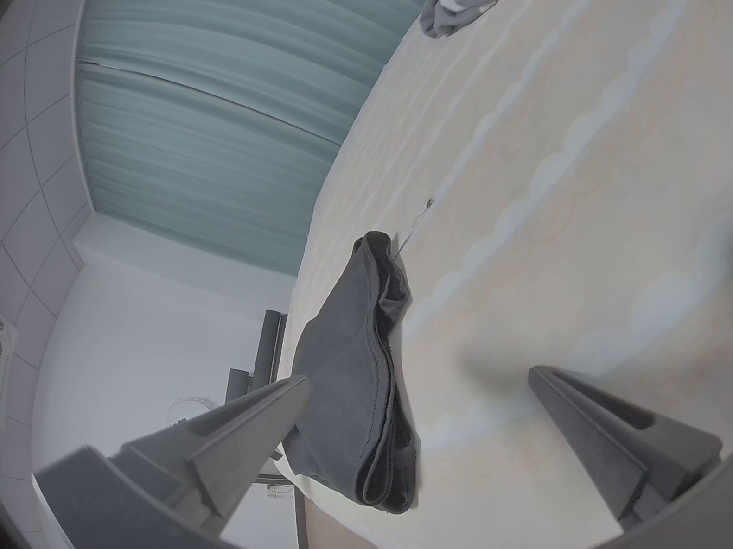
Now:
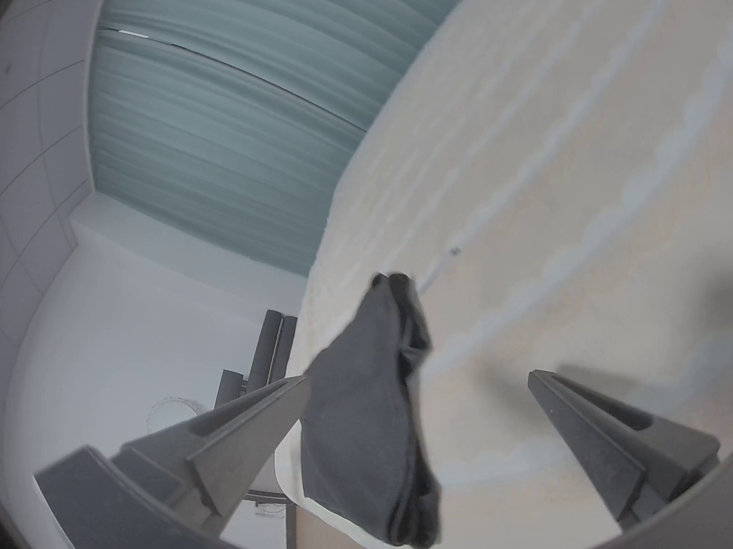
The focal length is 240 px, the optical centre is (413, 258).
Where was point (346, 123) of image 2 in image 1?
[322, 139]
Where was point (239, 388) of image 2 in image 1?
[246, 384]
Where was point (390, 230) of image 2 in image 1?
[321, 296]
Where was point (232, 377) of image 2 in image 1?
[239, 374]
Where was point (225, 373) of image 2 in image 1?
[232, 371]
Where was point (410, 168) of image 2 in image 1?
[335, 244]
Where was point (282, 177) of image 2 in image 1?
[269, 190]
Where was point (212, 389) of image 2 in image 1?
[222, 386]
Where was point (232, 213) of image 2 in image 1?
[227, 223]
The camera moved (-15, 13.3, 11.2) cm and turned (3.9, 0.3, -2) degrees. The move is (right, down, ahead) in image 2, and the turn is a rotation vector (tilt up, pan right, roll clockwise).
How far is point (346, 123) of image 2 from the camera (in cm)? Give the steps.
Match in image 1: (322, 139)
Lens distortion: too large to triangulate
Estimated depth ≈ 135.5 cm
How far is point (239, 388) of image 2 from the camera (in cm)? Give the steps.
Match in image 1: (246, 384)
Lens distortion: too large to triangulate
Estimated depth ≈ 145.9 cm
